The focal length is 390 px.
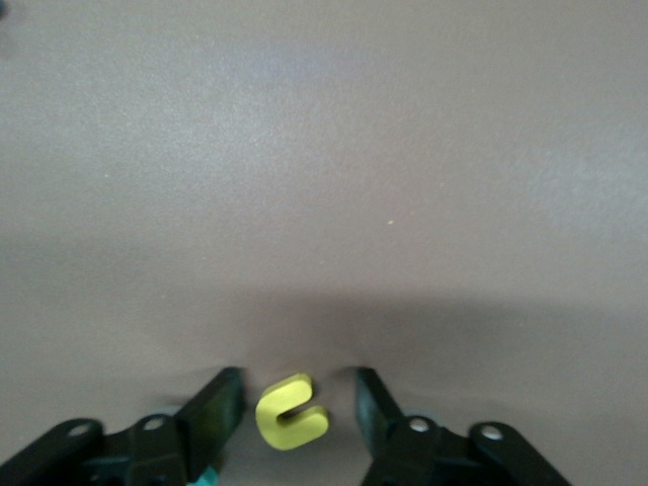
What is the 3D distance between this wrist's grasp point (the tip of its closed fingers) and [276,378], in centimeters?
1.6

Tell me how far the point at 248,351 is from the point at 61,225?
87 millimetres

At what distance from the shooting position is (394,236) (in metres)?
0.150

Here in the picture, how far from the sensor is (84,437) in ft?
0.338

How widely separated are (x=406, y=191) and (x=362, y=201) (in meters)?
0.017

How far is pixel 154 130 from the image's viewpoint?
0.148 metres

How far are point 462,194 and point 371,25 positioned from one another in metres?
0.073

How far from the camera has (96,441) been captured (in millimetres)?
103

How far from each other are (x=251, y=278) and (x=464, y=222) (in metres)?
0.084

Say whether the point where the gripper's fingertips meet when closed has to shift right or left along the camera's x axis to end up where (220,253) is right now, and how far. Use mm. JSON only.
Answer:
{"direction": "left", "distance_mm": 30}

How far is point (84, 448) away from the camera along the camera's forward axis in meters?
0.101

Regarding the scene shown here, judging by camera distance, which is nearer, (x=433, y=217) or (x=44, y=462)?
(x=44, y=462)

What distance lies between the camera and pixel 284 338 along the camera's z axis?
152mm

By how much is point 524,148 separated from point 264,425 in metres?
0.143

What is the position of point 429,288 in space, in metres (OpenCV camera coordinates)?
(0.040, 0.017, 0.151)

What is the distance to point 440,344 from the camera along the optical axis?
5.98 inches

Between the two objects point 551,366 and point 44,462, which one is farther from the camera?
point 551,366

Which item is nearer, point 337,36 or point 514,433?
point 514,433

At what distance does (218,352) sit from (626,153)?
175mm

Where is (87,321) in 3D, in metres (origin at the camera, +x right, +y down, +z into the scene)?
(-0.093, 0.030, 0.151)

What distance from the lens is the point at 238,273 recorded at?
0.151 metres

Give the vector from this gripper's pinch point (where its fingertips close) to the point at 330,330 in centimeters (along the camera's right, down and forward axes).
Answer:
(1.2, -2.7, -1.2)

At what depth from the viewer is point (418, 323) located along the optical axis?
151mm

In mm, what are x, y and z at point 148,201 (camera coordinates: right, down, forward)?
(-68, -16, 149)

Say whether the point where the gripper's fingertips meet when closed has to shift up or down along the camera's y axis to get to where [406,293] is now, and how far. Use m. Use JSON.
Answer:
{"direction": "up", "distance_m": 0.041}
